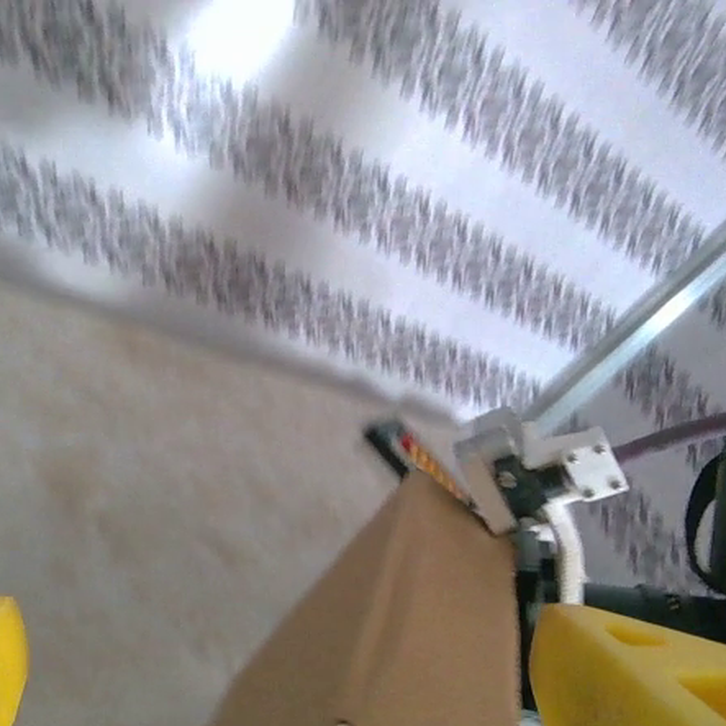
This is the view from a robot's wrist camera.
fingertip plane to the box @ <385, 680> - 4.0 centimeters
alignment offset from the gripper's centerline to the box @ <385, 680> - right: 2.6 centimeters and down: 5.7 centimeters
